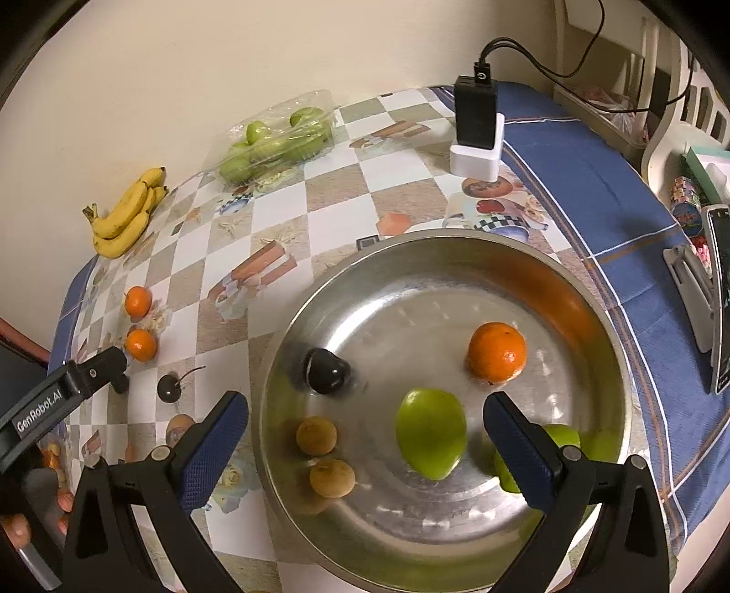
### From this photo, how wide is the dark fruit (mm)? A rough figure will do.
30

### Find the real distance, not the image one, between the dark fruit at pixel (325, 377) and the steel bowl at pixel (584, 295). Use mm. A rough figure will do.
177

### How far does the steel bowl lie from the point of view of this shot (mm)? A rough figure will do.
138

